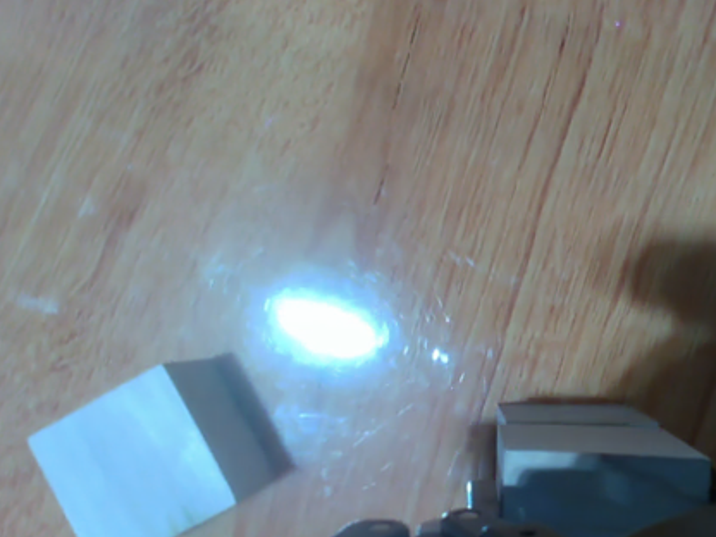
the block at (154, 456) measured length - 74 millimetres.
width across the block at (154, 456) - 49 millimetres.
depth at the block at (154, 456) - 245 millimetres.
